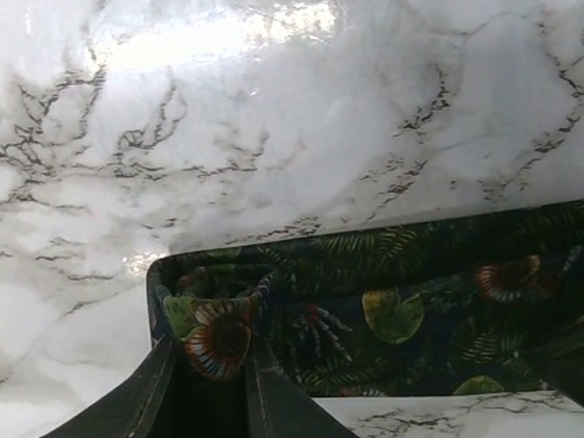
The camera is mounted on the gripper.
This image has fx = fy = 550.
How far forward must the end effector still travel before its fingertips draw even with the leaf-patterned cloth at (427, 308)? 1.7cm
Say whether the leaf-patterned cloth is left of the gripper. no
